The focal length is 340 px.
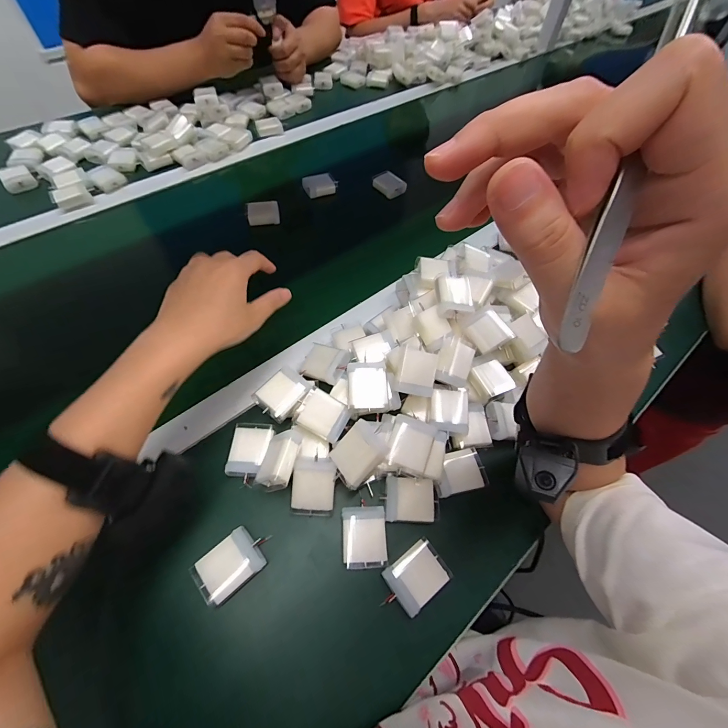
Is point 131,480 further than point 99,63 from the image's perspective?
No

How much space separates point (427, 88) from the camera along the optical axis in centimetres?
81.3

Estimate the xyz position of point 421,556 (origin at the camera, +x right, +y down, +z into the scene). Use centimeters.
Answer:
(5.2, 17.6, 30.7)

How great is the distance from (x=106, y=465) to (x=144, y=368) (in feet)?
0.218

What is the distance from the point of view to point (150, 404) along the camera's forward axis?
23.6 centimetres

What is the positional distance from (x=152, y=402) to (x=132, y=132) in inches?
25.98

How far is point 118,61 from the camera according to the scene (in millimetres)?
663

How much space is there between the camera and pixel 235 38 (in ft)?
2.066

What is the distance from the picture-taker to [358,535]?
1.033 feet

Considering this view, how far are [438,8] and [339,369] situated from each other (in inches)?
51.88

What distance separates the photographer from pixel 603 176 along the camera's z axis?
3.86 inches

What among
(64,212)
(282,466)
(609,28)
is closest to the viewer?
(282,466)

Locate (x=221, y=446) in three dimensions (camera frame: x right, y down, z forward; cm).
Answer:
(-15.5, 9.0, 36.6)

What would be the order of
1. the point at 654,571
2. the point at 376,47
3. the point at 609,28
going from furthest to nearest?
the point at 609,28 > the point at 376,47 > the point at 654,571

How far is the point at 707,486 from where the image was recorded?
4.668 feet

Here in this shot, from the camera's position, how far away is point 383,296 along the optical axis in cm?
46.5

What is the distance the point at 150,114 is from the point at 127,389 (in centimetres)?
72.5

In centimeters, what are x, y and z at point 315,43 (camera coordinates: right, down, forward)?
(-12.4, -81.2, 85.1)

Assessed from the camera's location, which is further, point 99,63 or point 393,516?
point 99,63

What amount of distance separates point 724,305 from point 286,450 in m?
0.616

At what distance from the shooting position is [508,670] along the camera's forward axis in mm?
259

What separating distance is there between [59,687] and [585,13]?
5.764ft
